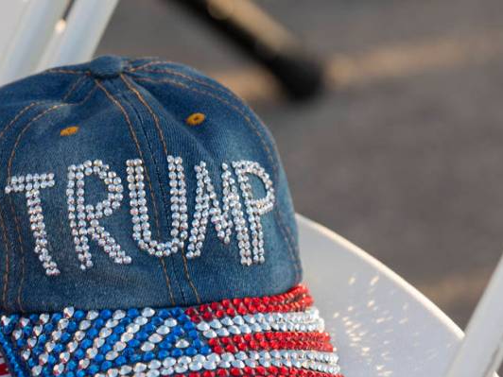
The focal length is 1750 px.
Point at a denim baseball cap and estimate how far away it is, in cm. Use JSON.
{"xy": [130, 248], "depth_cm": 84.4}
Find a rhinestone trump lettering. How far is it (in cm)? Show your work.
Position in the image: (147, 239)
Endpoints: (6, 192), (272, 209)
Apparent span = √((272 − 6)² + (209 − 192)²) = 267 px
Physical span ≈ 12.9 cm
Depth = focal length × physical span / apparent span = 1750 × 12.9 / 267 = 84.6 cm
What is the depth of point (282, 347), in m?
0.84
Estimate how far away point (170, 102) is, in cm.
88.4
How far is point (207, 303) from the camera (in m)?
0.85
